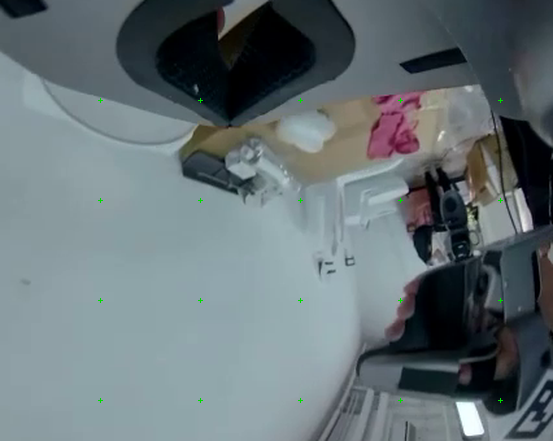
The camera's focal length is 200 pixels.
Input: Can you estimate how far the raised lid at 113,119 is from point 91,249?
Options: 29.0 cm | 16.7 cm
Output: 29.0 cm
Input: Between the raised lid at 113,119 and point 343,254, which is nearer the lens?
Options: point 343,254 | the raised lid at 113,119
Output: the raised lid at 113,119
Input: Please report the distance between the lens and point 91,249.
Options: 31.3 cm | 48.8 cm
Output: 31.3 cm
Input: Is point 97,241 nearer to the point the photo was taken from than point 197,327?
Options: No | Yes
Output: Yes
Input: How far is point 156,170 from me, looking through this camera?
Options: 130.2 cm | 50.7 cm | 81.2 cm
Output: 50.7 cm
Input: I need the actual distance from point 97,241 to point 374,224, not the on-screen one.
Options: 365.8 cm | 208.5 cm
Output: 365.8 cm
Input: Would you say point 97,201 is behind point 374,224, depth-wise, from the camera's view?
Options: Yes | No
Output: No
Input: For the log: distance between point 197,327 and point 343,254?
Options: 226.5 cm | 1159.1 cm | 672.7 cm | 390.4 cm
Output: 226.5 cm
